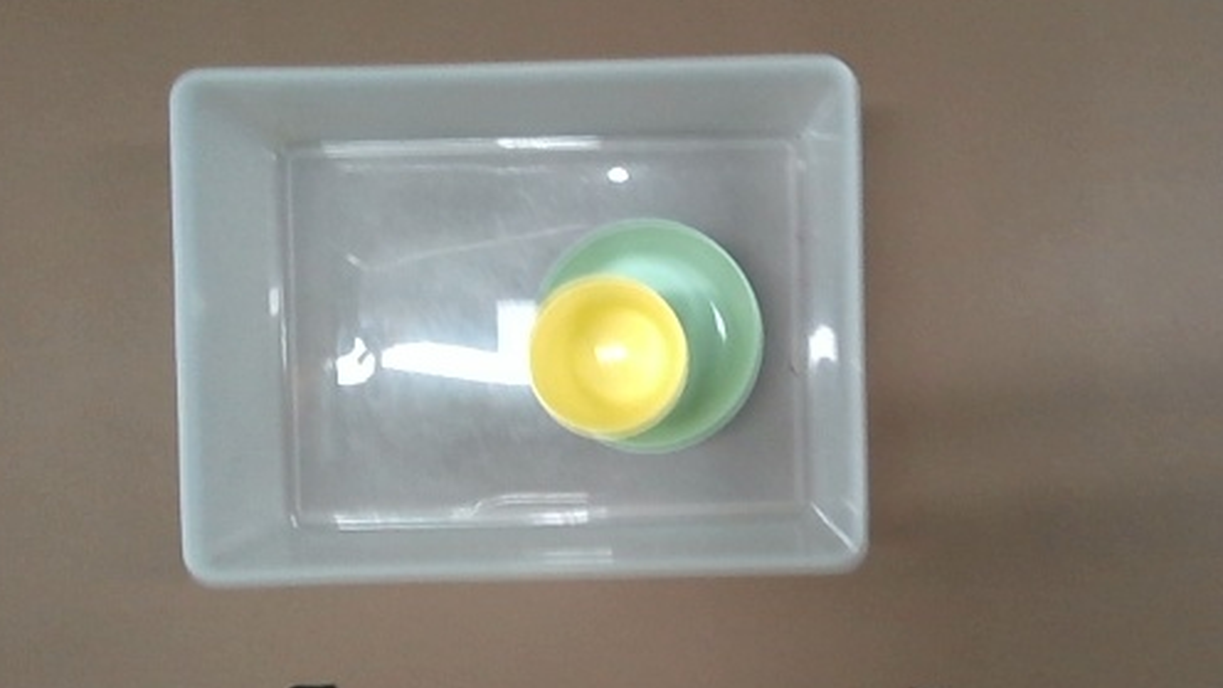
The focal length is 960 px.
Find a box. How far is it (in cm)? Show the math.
Location: (233, 329)
Edges: (177, 328), (862, 314)
Apparent span = √((862 - 177)² + (328 - 314)²) = 685 px
Actual span ≈ 32.2 cm
Distance from the camera = focal length × actual span / apparent span = 960 × 32.2 / 685 = 45.1 cm
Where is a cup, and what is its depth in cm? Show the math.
Location: (605, 353)
Edges: (569, 282), (643, 430)
Apparent span = √((643 - 569)² + (430 - 282)²) = 165 px
Actual span ≈ 7.9 cm
Distance from the camera = focal length × actual span / apparent span = 960 × 7.9 / 165 = 46.0 cm
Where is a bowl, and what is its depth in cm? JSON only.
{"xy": [718, 307], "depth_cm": 51.1}
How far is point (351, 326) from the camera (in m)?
0.541
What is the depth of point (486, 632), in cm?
54.6
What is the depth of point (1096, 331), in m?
0.549
